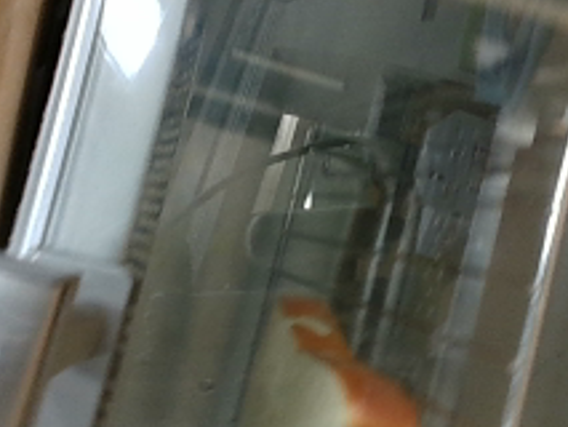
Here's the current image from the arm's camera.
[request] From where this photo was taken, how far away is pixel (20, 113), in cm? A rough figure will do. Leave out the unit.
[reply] 24
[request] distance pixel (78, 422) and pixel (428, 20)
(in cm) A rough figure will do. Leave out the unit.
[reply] 12
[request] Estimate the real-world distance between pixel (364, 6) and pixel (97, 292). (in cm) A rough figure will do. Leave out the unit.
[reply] 9
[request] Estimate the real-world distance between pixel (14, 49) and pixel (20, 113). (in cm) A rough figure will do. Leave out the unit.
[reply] 2
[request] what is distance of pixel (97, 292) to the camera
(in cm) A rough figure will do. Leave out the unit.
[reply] 17
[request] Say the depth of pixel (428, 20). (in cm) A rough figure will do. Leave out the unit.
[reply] 18
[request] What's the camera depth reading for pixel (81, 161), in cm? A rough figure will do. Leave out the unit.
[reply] 17
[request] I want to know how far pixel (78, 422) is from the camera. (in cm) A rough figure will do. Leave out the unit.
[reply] 17
